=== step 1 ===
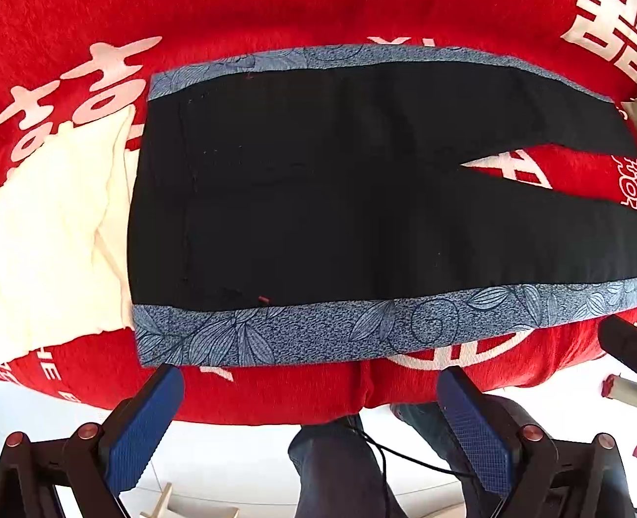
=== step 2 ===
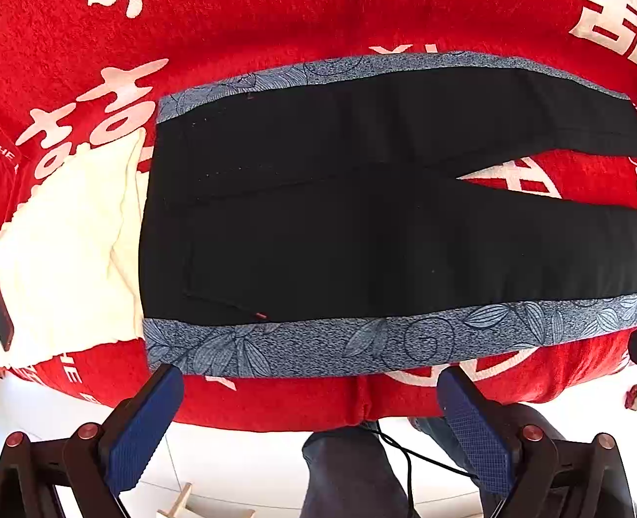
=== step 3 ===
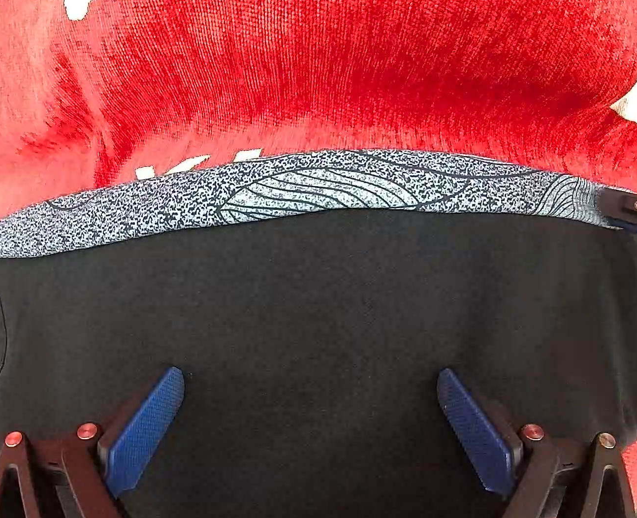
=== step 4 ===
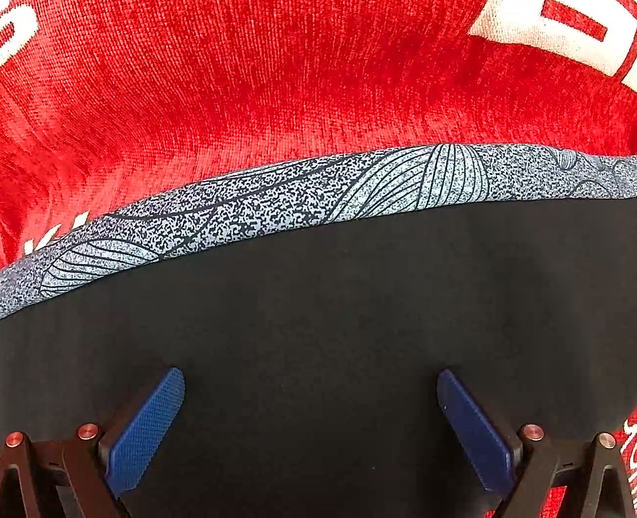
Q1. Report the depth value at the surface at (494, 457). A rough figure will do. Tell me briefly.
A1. Approximately 6 centimeters.

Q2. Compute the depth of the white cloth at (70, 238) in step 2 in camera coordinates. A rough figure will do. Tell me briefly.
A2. Around 32 centimeters.

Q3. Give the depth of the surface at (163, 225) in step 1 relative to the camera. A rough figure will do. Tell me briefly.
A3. That's 27 centimeters.

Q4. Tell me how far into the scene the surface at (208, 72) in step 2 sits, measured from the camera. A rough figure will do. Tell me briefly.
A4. It's about 35 centimeters away.

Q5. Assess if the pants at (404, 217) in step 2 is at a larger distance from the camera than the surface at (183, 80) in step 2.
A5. No.

